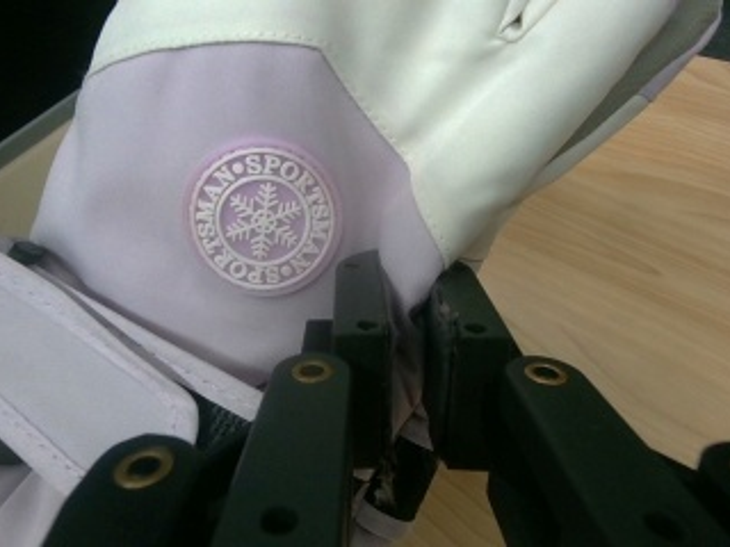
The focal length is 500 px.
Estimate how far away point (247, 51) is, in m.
0.089
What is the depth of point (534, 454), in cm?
6.1
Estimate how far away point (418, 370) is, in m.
0.099
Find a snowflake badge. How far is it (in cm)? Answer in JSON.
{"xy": [261, 215], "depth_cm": 9.2}
